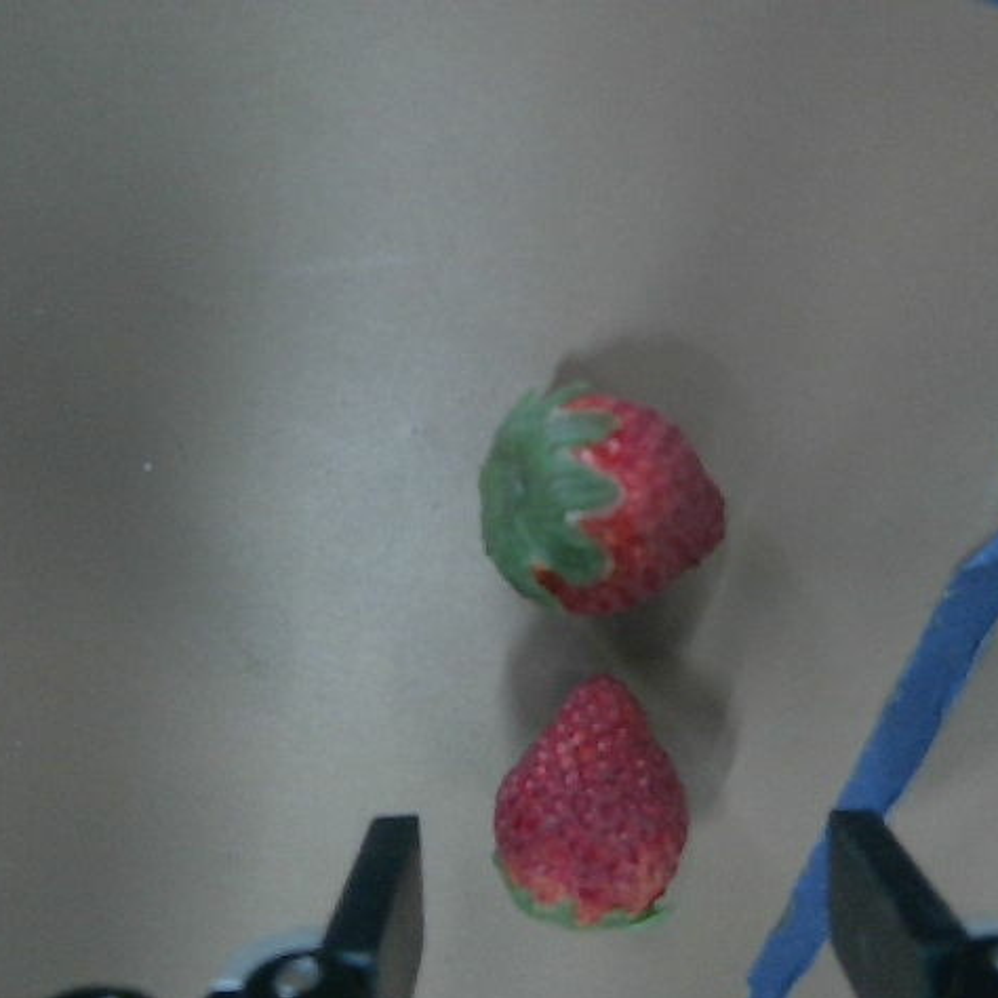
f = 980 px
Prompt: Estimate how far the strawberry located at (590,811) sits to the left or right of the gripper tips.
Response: Left by 6mm

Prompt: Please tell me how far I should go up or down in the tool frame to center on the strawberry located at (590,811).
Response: Up by 13mm

